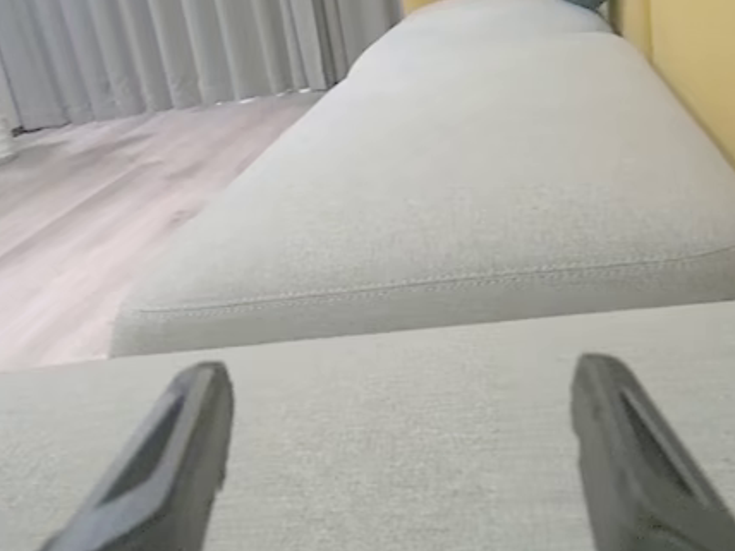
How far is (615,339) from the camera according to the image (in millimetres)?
408

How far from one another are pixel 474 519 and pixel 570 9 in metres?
1.838

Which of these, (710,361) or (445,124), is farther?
(445,124)

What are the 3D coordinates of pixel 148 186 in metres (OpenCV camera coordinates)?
(-0.678, -0.274, 2.658)

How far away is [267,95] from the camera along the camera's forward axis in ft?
12.932

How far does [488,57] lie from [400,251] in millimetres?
809

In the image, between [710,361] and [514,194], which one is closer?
[710,361]

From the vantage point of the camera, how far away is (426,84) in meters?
1.247

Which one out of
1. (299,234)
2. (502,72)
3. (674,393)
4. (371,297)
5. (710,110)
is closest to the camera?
(674,393)

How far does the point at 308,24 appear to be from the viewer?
3790 millimetres

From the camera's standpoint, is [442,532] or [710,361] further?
[710,361]

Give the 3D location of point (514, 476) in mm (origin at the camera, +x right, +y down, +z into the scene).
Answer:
(54, 74, 307)

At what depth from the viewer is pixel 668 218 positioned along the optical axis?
2.107 feet

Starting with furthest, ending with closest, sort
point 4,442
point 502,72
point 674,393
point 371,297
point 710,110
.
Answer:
point 502,72 > point 710,110 > point 371,297 > point 4,442 > point 674,393

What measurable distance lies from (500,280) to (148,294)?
29.6 cm

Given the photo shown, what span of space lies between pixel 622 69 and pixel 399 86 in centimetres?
32.1

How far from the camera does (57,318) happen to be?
1.692 m

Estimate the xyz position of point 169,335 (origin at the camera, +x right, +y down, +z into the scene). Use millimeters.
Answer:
(-160, 49, 686)

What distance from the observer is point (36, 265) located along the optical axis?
207.0 cm

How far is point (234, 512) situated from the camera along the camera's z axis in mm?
319

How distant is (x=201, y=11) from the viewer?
3.866 metres

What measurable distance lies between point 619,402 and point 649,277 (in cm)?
53.9

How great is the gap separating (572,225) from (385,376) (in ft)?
0.948
